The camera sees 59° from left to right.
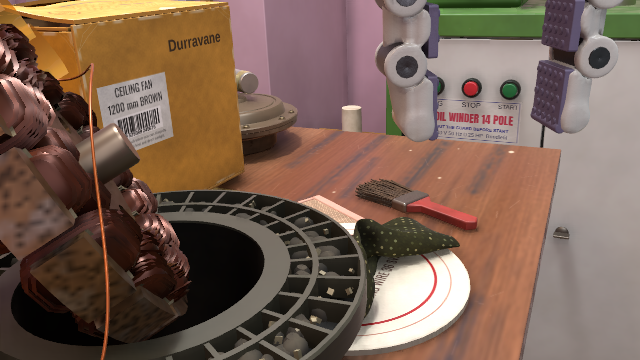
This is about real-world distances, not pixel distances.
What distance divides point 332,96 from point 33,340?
1.391m

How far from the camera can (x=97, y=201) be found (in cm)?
14.0

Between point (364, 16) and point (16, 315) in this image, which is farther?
point (364, 16)

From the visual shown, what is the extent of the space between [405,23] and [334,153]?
0.507m

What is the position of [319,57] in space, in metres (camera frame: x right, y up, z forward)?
(-0.001, 0.307, 1.421)

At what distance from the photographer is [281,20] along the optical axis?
48.29 inches

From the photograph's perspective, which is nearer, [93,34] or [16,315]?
[16,315]

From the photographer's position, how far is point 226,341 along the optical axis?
0.536 feet

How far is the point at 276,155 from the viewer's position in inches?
27.67

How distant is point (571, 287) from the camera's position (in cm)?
94.9

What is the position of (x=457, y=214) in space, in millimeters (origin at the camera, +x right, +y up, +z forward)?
(120, -30, 495)

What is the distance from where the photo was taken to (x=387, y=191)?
55.3 centimetres

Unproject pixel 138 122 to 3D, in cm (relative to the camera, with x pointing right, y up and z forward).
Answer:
(-15.5, 4.9, 48.6)

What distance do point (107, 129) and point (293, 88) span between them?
45.39 inches

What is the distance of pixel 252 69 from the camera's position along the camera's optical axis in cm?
121.7

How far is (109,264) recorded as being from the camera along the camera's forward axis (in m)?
0.136

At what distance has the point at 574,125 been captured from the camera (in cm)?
20.9

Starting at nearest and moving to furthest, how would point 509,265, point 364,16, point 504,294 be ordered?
1. point 504,294
2. point 509,265
3. point 364,16

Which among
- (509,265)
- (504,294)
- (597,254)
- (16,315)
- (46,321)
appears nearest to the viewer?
(16,315)

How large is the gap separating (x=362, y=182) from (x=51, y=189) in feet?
1.592

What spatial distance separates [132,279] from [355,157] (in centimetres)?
54.2

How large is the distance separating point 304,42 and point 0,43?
123.0cm

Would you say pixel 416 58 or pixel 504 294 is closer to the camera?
pixel 416 58
